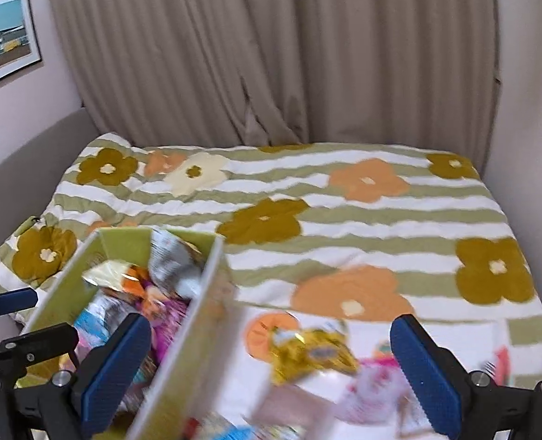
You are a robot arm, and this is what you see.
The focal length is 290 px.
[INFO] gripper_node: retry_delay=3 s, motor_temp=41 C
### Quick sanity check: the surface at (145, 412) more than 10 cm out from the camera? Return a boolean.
true

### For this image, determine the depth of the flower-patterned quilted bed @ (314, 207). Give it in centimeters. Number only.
84.6

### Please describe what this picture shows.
Two dark gripper fingers with blue pads are seen over a bed with striped, floral bedding, on which there are several colourful packets and an open box filled with more packets, with a curtain in the background.

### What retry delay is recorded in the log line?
3 s

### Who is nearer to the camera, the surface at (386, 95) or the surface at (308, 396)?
surface at (308, 396)

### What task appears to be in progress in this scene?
Sorting packets with a box

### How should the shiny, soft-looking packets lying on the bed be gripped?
Gently, without crushing them

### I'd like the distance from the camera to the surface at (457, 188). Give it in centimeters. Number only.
81.5

